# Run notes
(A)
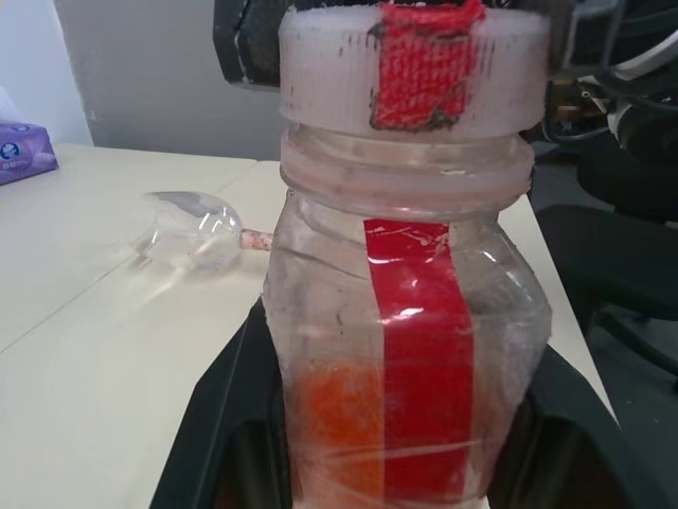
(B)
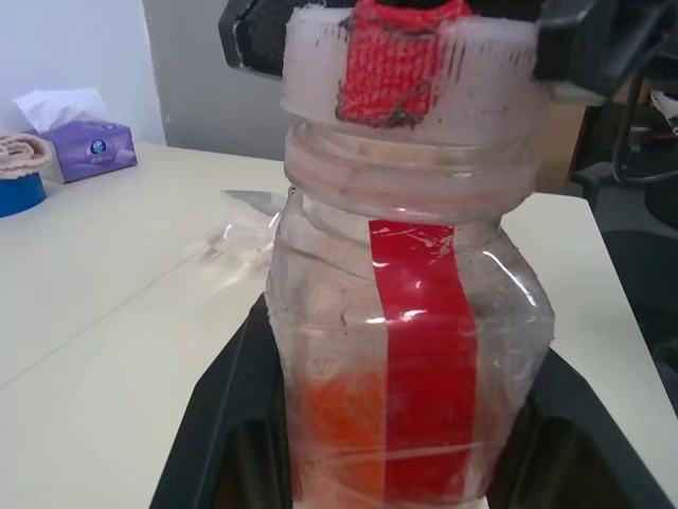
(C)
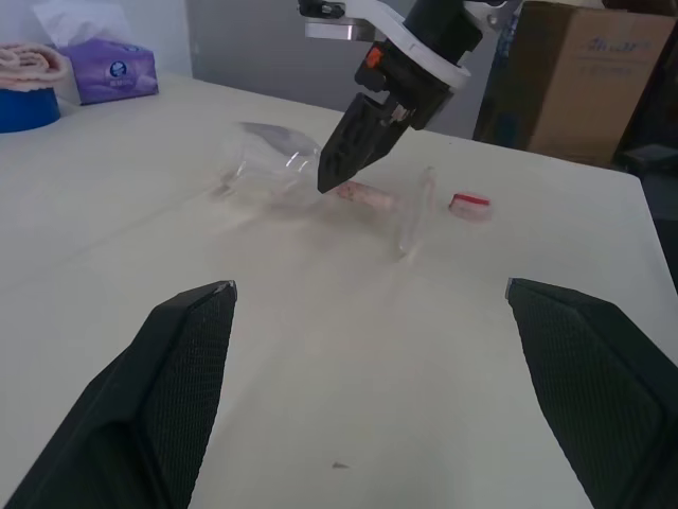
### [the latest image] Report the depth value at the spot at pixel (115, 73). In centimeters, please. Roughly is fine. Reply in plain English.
Approximately 59 cm.

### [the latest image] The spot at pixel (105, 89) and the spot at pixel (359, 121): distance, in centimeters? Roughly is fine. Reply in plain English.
It's about 49 cm.

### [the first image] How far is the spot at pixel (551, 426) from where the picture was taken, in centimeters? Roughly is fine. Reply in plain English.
Roughly 6 cm.

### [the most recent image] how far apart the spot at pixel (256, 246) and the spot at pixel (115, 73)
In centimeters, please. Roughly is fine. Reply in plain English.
Around 45 cm.

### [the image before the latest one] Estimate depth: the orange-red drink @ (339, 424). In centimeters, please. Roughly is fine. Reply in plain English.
Maybe 6 cm.

